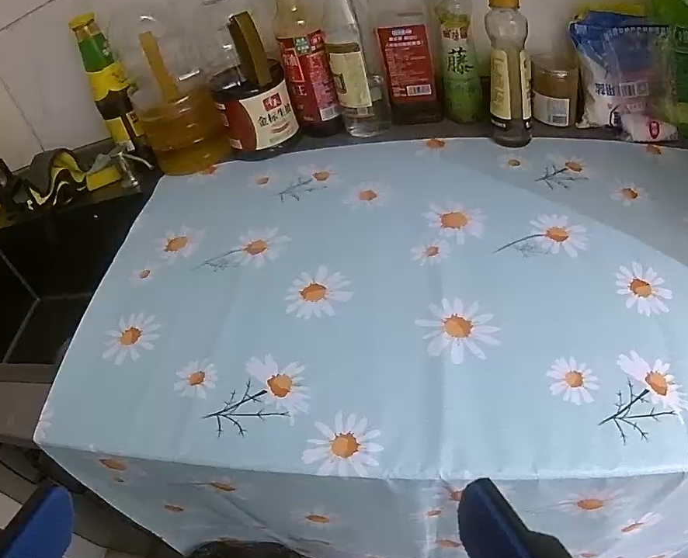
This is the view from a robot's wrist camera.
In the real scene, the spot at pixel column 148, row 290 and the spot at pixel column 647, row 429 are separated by 0.48 m, point to point.
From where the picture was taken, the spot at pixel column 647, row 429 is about 0.29 m away.
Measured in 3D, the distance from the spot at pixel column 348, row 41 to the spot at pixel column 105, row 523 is 1.22 m.
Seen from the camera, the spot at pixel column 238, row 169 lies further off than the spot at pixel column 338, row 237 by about 0.14 m.
